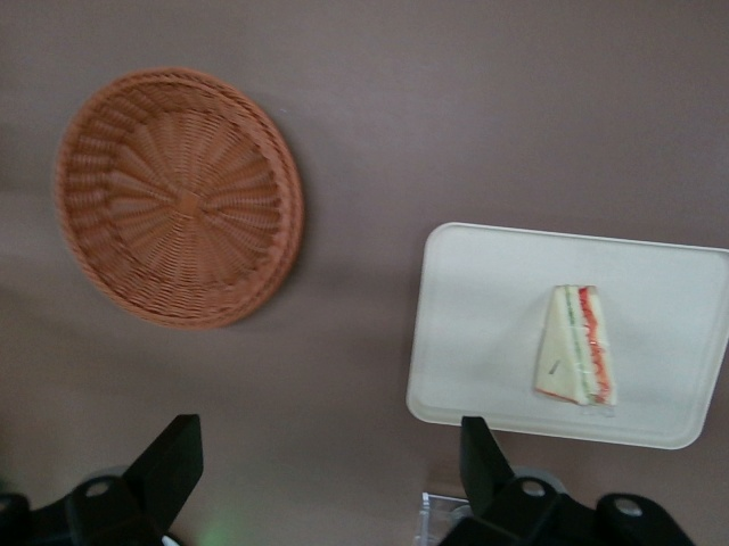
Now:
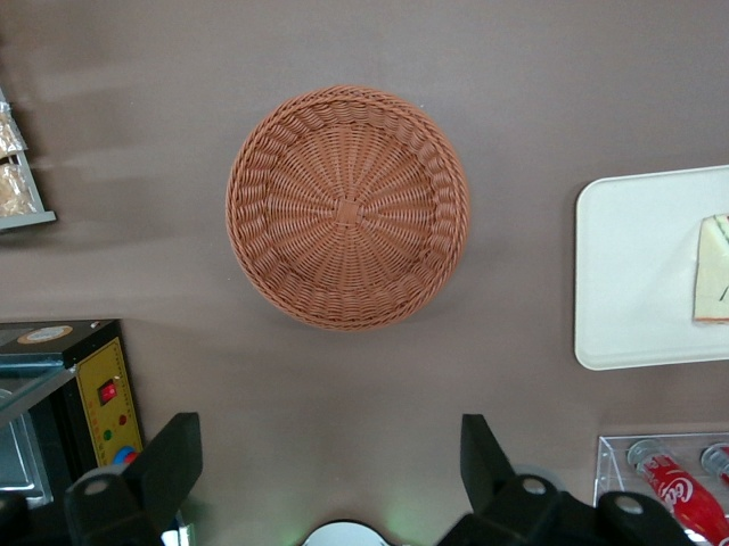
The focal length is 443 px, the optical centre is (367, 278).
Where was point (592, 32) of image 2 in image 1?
[465, 71]
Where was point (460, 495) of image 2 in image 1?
[275, 524]
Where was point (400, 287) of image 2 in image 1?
[232, 291]
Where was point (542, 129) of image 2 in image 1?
[403, 159]
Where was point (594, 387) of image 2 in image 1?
[425, 439]
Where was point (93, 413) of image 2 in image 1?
out of view
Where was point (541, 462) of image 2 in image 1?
[362, 507]
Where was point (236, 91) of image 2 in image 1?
[97, 55]
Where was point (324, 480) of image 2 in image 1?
hidden
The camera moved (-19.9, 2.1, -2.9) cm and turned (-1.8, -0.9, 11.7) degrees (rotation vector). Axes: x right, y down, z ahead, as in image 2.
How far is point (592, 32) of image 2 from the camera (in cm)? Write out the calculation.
Same point in image 1: (465, 71)
Lens distortion: small
Without the rotation = (465, 71) rotated by (1.8, 0.9, -11.7) degrees = (428, 37)
Shift in x = 428 - 592 = -164 px
Pixels from centre = 428 - 367 = 61 px
Depth = (focal length * move right - pixels from centre * move ahead) / shift = (443 * (-19.9) - 61 * (-2.9)) / (-164) = (-8815.7 - (-176.9)) / (-164) = -8638.8 / (-164) = 52.7 cm
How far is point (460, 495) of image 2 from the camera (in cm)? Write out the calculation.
Same point in image 1: (275, 524)
Lens distortion: small
Without the rotation = (275, 524) rotated by (1.8, 0.9, -11.7) degrees = (333, 518)
Shift in x = 333 - 460 = -127 px
Pixels from centre = 333 - 367 = -34 px
Depth = (focal length * move right - pixels from centre * move ahead) / shift = (443 * (-19.9) - (-34) * (-2.9)) / (-127) = (-8815.7 - 98.6) / (-127) = -8914.3 / (-127) = 70.2 cm
